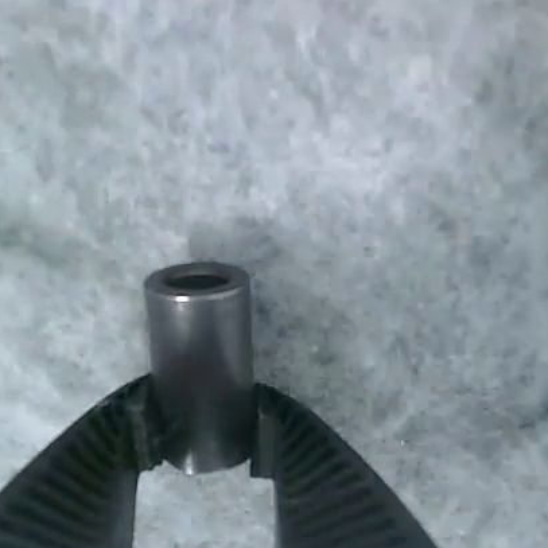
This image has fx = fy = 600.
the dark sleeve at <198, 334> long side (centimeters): 3.8
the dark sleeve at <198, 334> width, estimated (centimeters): 1.8
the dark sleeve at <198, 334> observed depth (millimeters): 101
